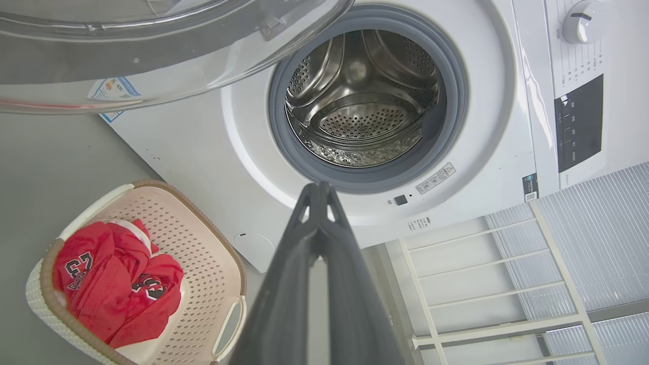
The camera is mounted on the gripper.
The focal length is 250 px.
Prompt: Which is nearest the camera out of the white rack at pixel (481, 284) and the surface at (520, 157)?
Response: the surface at (520, 157)

